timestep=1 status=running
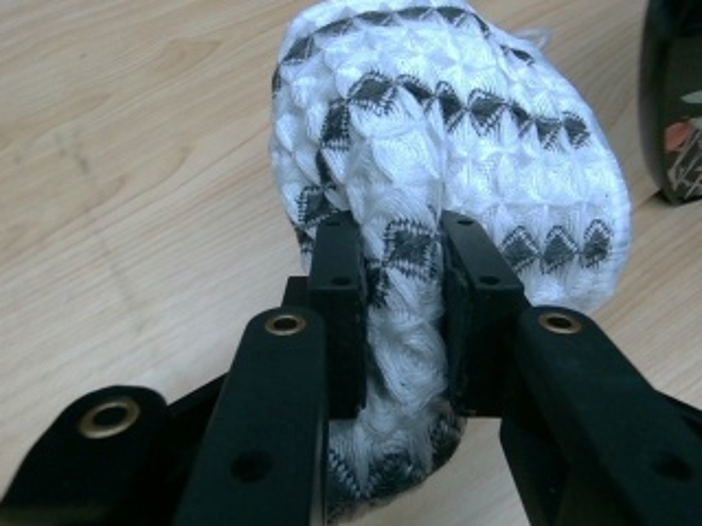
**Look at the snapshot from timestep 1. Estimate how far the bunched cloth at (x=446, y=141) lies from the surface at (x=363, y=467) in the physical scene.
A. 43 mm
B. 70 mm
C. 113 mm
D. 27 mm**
B

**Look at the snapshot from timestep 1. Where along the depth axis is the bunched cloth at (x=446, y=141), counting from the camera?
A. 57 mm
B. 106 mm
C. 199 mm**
B

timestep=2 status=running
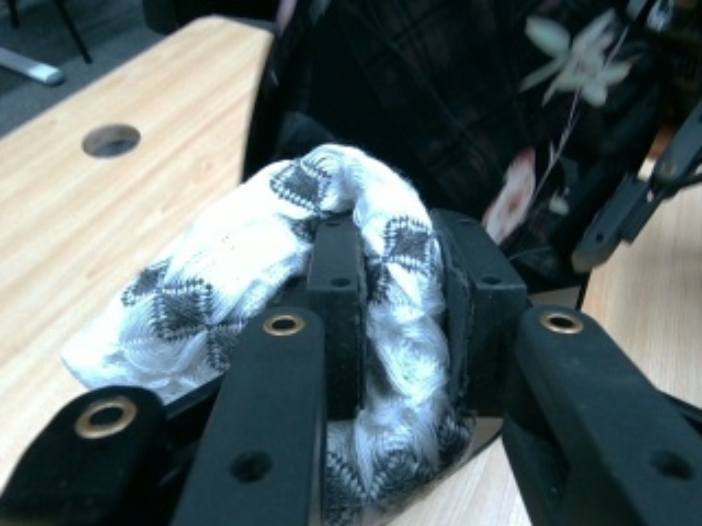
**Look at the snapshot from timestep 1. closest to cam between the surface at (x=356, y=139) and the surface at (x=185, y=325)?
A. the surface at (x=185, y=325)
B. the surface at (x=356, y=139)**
B

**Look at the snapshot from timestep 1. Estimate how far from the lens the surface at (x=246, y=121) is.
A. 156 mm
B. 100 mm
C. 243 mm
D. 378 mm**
C

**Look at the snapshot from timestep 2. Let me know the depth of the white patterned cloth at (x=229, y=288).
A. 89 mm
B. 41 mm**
A

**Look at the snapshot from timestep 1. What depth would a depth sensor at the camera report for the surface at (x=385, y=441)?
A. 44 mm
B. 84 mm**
B

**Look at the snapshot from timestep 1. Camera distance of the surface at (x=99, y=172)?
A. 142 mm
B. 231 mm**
B

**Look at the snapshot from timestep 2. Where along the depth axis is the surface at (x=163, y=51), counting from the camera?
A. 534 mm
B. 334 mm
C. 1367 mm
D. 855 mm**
A

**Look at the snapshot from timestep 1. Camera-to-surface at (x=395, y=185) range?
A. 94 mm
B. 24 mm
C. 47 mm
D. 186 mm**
A

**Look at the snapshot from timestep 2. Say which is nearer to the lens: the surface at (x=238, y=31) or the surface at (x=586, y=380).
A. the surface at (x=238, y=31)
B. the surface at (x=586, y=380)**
B

